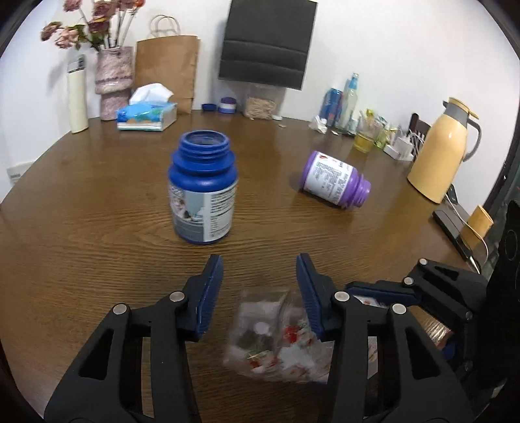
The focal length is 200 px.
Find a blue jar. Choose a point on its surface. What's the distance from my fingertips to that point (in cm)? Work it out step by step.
Where the fingertips would meet: pixel (258, 259), depth ≈ 13.1 cm
Blue jar: pixel (203, 176), depth ≈ 15.2 cm
Ahead = object depth - fingertip depth = 15.2 - 13.1 = 2.1 cm
Right of the fingertips ≈ -4.3 cm
Down from the fingertips ≈ -5.9 cm
Total distance = √(ahead² + right² + down²) = √(2.1² + (-4.3)² + (-5.9)²) = 7.6 cm
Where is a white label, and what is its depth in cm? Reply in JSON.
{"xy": [329, 175], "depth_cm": 25.9}
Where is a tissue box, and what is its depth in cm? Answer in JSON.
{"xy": [139, 116], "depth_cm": 37.3}
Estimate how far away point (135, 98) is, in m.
0.39
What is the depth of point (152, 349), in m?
0.04
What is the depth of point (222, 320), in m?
0.14
